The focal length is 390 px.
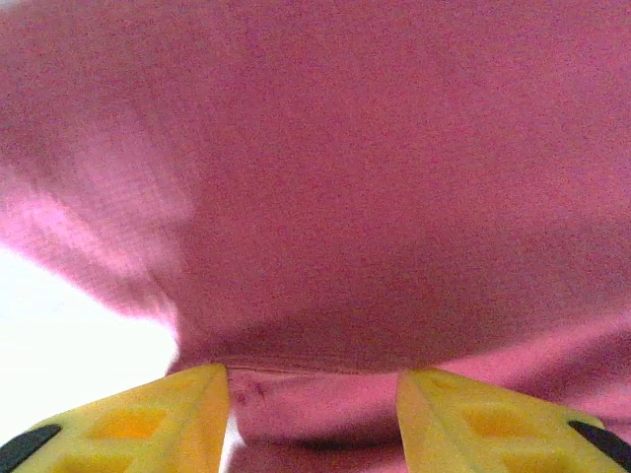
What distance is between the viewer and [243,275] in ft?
0.29

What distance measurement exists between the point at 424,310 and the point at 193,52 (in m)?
0.07

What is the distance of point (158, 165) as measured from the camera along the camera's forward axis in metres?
0.08

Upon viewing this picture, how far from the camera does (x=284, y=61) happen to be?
6.6 centimetres

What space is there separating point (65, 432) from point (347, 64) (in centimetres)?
7.6

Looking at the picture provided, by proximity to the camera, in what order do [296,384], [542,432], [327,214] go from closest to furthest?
1. [542,432]
2. [327,214]
3. [296,384]

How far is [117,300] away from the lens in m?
0.09

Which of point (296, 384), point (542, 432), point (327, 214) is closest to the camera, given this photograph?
point (542, 432)

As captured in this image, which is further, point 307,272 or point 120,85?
point 307,272

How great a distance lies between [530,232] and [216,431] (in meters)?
0.08

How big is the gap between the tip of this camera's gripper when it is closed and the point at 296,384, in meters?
0.02

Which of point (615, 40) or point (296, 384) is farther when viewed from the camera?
point (296, 384)

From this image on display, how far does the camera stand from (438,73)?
2.65 inches

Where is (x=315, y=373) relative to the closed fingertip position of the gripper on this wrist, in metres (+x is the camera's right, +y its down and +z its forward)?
(0.001, 0.000, 0.008)

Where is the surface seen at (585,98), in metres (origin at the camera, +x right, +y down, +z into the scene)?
(0.050, -0.026, 0.070)

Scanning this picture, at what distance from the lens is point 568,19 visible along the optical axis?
0.203ft

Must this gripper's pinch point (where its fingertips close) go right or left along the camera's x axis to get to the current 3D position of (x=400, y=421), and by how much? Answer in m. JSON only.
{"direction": "right", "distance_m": 0.020}

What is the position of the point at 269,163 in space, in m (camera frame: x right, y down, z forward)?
(-0.008, -0.015, 0.078)

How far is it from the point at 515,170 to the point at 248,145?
55 mm

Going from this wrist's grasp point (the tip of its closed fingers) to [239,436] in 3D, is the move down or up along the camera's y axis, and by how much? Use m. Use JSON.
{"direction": "down", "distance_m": 0.025}

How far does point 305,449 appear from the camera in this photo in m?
0.12

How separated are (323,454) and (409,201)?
85 millimetres

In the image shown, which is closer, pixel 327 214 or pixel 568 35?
pixel 568 35

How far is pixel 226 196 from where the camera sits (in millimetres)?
82

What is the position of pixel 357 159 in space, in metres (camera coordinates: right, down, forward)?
(0.010, -0.016, 0.078)

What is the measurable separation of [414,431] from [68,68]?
0.312ft

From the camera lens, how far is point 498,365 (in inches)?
4.02
